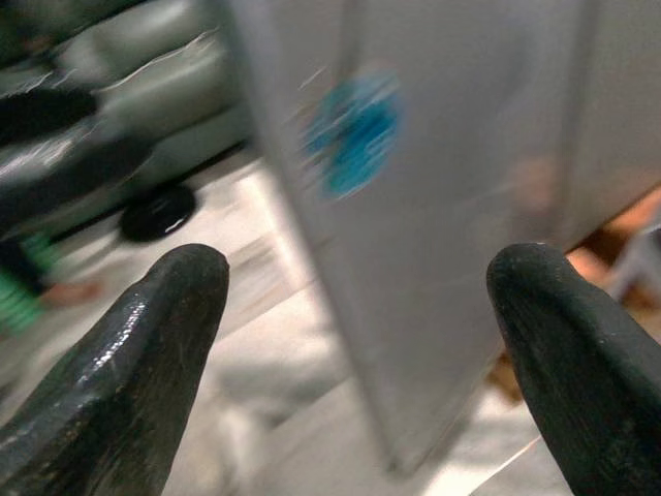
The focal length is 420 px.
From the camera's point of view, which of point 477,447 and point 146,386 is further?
point 477,447

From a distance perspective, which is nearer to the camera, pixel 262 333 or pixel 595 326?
pixel 595 326

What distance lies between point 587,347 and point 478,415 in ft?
2.747

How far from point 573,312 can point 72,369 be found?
79mm

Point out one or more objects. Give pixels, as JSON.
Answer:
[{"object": "blurred blue sticker", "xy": [356, 128]}]

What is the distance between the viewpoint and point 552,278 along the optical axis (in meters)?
0.079

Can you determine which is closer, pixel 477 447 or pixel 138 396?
pixel 138 396

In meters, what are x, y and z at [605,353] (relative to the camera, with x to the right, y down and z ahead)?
(0.041, 0.017, 0.062)

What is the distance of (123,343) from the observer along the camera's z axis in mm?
63

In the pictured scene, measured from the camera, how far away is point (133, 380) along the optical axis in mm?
61

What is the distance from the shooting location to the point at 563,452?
7.4 centimetres

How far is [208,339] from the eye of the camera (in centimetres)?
9.1

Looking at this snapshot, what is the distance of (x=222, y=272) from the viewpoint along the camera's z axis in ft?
0.329

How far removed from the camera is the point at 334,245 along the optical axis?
333mm

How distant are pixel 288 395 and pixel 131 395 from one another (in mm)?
921

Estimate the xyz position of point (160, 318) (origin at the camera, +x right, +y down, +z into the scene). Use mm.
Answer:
(-28, 13, 70)

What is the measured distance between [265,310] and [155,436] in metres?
1.075

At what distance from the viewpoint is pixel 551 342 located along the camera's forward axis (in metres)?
0.076
